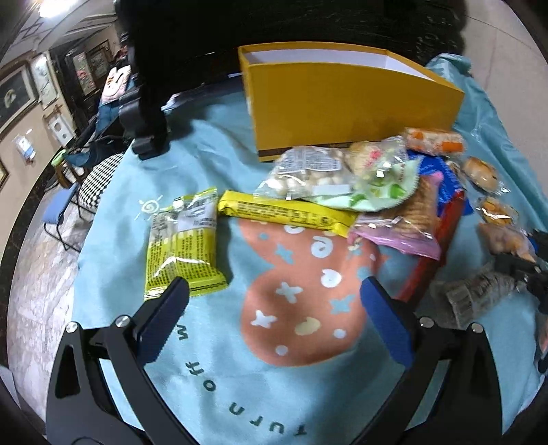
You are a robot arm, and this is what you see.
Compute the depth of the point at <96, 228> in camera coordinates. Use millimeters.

205

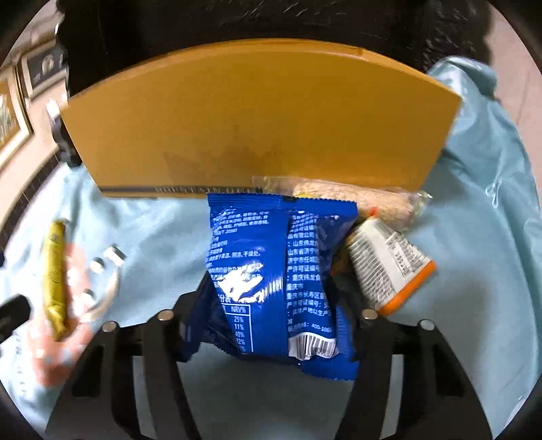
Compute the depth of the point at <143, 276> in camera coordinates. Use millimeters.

125

